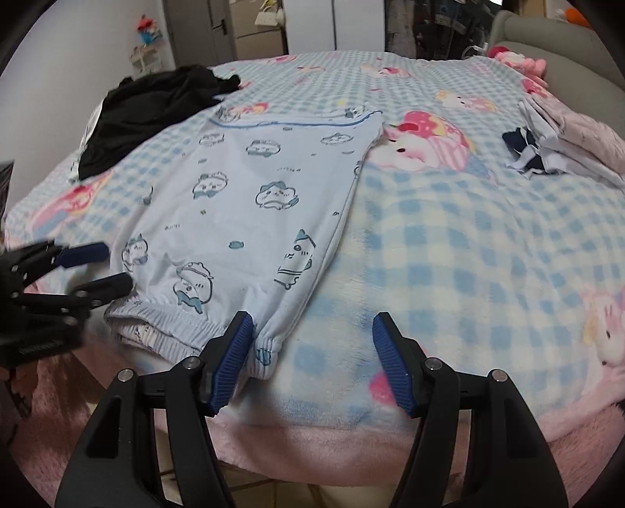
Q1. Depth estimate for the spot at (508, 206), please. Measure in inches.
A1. Somewhere near 6.1 inches.

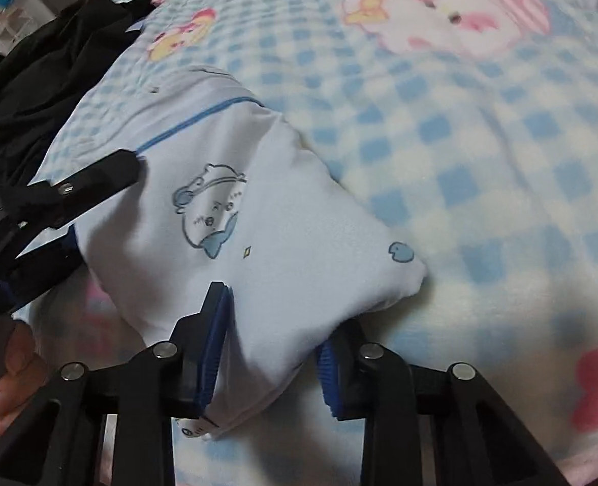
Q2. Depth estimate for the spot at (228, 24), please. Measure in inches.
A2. Somewhere near 10.2 inches.

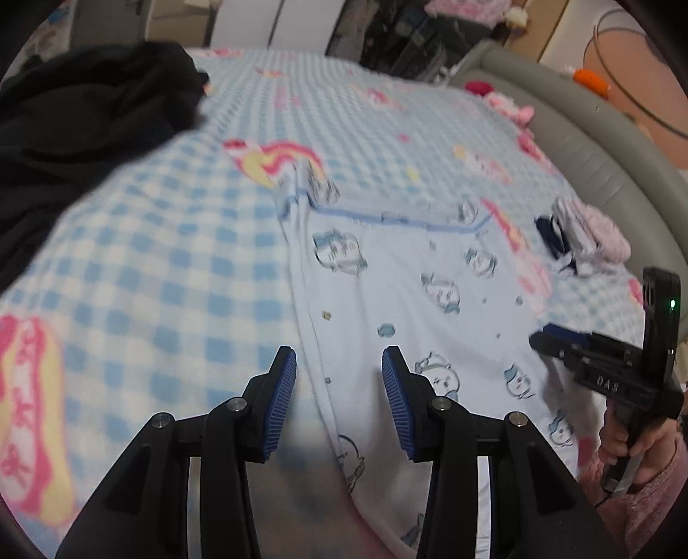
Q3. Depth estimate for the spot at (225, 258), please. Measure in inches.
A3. Somewhere near 6.3 inches.

